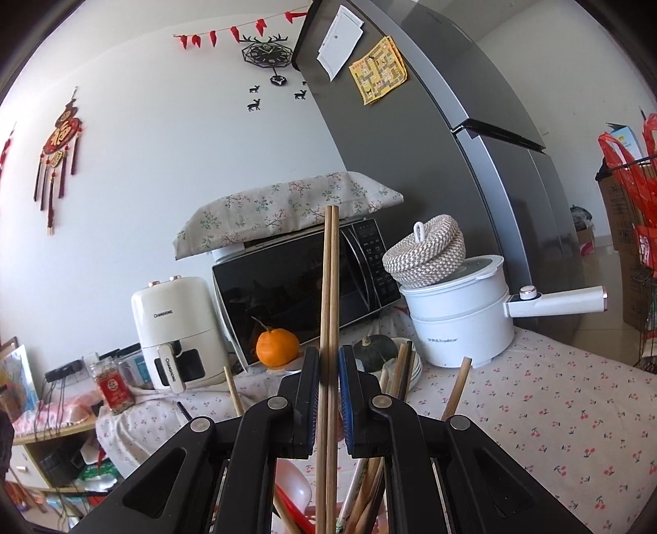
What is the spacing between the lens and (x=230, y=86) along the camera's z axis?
87.1 centimetres

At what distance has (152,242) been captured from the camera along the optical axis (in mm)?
739

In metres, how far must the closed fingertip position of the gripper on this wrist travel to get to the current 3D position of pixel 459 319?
0.351

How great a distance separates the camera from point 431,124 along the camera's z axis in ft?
1.804

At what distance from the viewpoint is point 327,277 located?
5.58 inches

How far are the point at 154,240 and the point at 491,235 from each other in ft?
3.484

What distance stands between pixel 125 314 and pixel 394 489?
98.1 cm

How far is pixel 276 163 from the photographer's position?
0.921 m

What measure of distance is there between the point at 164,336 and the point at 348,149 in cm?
93.8

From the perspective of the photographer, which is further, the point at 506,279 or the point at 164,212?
the point at 164,212

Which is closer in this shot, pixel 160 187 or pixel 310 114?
pixel 160 187

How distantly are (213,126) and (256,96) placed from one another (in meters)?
0.276

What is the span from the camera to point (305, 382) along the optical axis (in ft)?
0.304

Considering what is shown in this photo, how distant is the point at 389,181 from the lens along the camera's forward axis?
0.802m

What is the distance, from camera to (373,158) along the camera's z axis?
0.820 metres

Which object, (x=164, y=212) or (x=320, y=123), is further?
(x=320, y=123)

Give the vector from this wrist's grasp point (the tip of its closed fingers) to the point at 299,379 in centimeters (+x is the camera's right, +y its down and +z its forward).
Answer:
(-1.3, 0.0, -3.3)

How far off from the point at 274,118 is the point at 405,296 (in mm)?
985

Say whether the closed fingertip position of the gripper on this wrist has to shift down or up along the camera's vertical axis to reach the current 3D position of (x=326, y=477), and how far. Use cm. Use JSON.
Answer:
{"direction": "down", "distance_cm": 5.5}

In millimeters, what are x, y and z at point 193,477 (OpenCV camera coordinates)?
(-34, 47, 43)

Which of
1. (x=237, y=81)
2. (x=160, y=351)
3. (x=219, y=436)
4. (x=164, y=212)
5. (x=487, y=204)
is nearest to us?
(x=219, y=436)

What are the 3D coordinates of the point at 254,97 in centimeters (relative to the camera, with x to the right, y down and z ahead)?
(-36.2, -91.4, 91.0)

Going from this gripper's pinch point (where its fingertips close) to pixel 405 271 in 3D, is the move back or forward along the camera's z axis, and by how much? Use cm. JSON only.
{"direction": "forward", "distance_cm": 30.2}

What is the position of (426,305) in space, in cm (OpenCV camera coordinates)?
(17.4, 3.0, 43.5)

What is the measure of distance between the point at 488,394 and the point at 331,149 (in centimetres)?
106.7

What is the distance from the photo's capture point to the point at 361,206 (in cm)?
63.6

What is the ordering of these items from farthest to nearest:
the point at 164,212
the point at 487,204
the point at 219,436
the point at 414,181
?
the point at 164,212, the point at 414,181, the point at 487,204, the point at 219,436
